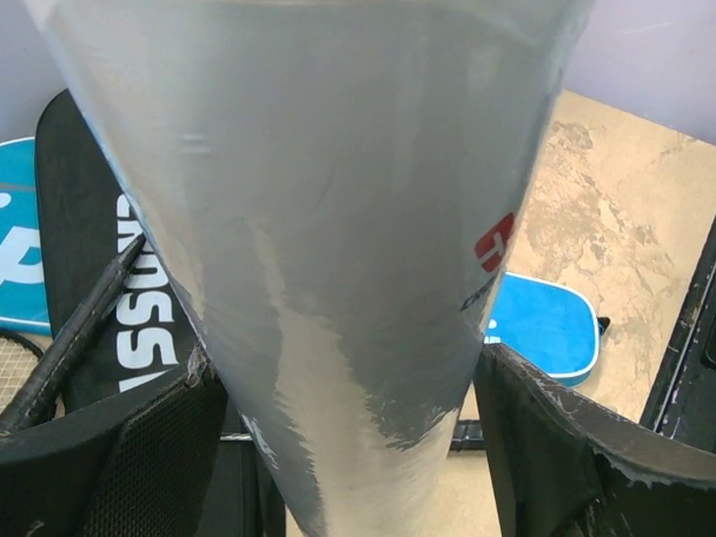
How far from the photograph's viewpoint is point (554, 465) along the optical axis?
98mm

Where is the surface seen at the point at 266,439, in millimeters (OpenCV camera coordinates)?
(-22, 42, 125)

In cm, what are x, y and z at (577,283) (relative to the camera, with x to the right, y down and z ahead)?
(22.2, 1.5, 49.5)

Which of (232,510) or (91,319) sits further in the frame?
(91,319)

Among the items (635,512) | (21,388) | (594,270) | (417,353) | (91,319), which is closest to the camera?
(635,512)

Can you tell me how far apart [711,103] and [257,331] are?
0.770 meters

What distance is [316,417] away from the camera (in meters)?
0.104

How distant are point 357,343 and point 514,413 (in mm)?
57

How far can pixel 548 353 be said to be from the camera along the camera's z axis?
0.430 metres

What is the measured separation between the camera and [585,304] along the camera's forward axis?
0.454 metres

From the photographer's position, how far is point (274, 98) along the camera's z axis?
5.3 centimetres

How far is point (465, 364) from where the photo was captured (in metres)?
0.106

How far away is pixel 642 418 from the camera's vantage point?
40.8 cm

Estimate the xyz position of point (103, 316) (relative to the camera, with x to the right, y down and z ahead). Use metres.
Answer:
(-0.219, 0.041, 0.449)

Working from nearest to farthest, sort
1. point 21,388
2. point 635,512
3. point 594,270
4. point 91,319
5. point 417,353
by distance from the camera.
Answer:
point 635,512, point 417,353, point 21,388, point 91,319, point 594,270

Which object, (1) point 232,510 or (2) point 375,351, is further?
(1) point 232,510

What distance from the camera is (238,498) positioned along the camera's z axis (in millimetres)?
370

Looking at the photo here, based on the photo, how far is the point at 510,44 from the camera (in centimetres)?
5.4

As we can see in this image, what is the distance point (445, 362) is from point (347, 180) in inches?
2.00

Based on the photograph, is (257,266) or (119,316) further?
(119,316)

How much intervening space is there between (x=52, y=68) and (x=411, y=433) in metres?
0.673

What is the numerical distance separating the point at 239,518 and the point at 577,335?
1.024ft

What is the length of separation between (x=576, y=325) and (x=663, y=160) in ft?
1.042
